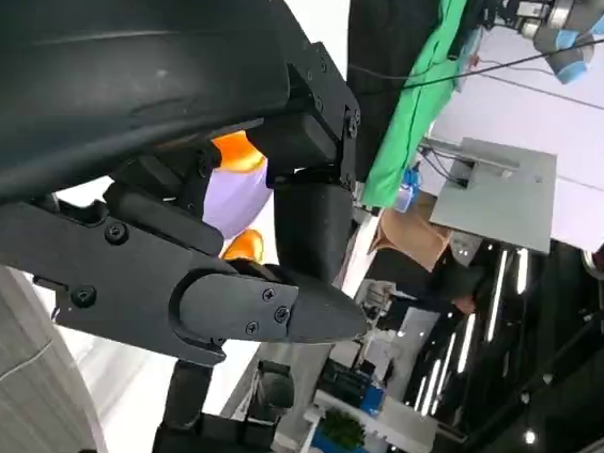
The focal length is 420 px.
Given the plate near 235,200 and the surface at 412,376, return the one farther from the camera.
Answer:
The surface at 412,376
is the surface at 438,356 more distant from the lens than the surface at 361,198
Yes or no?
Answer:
Yes
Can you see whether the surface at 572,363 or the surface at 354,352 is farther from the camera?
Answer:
The surface at 354,352
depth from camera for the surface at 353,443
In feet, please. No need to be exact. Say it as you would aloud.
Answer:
Seventeen feet
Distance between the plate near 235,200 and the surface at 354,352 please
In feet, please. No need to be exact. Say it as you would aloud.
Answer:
Eighteen feet
